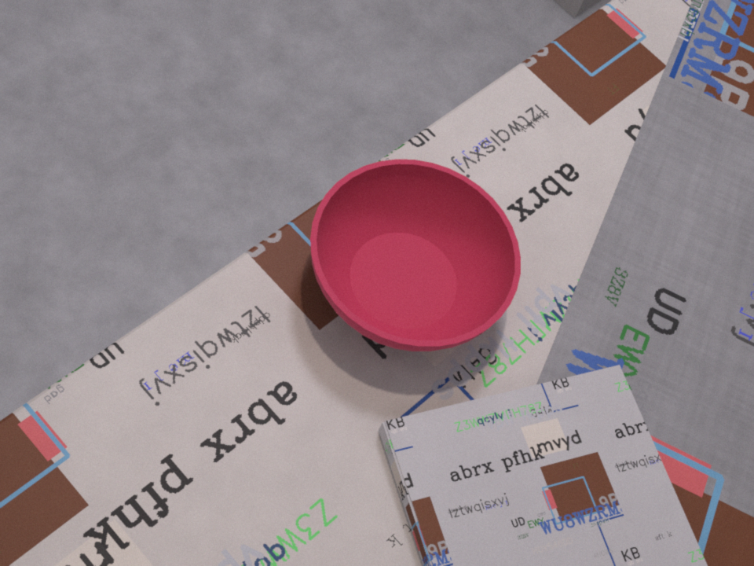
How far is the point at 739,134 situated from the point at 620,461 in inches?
9.29

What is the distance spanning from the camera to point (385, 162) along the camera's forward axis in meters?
0.552

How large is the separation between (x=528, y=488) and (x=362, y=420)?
0.083 m

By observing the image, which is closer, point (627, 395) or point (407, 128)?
point (627, 395)

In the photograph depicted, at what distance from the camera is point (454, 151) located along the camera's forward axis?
0.608 m

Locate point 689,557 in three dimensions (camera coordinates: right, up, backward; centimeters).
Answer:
(14.4, -12.6, -50.8)

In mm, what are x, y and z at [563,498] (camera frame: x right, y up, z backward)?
(86, -99, -510)

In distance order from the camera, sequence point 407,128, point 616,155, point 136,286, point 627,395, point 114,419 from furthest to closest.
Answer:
point 407,128, point 136,286, point 616,155, point 627,395, point 114,419

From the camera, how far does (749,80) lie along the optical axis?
0.675 metres

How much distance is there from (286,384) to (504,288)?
0.116 metres

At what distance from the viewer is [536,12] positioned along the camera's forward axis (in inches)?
74.56

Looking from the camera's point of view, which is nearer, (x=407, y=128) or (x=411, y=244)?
(x=411, y=244)

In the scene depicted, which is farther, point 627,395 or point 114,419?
point 627,395

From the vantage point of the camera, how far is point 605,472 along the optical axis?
20.50 inches

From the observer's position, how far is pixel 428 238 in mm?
572

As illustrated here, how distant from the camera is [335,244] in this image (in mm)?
551

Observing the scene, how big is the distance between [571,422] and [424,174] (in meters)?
0.143

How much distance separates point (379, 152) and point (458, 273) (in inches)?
45.03

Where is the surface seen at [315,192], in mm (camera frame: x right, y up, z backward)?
(-91, 133, -1634)

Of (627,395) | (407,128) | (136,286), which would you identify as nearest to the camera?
(627,395)

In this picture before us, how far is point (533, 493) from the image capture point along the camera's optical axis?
20.03 inches

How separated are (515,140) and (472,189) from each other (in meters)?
0.078

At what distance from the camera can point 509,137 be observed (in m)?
0.620
